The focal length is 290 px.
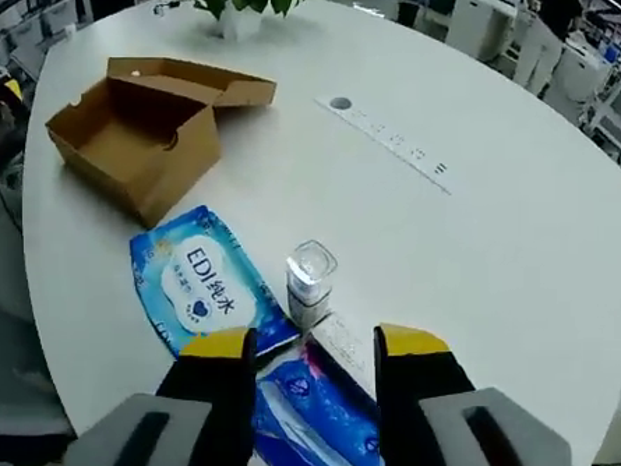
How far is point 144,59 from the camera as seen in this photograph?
450mm

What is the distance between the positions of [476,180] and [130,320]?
50.4 cm

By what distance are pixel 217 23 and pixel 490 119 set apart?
0.880 m

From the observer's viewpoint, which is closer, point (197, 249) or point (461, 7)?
point (197, 249)

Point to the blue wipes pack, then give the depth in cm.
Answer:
[201,282], 26.6 cm

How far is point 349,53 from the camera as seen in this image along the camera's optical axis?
61.8cm

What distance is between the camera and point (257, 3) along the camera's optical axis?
55.2 centimetres

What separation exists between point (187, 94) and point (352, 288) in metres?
0.355

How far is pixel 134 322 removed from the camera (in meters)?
0.269

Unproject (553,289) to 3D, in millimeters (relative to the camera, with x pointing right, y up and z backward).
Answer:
(332, -90, -298)

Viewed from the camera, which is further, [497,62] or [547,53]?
[497,62]

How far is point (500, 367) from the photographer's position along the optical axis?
25.2 centimetres

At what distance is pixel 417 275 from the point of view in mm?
315

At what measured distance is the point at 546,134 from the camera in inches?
19.50

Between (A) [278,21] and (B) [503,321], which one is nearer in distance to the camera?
(B) [503,321]

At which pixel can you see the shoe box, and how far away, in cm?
(145, 129), 43.4 cm

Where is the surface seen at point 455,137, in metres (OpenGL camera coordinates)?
(0.257, 0.163, -0.454)

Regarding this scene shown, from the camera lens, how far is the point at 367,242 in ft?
1.107

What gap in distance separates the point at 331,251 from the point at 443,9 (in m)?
4.646
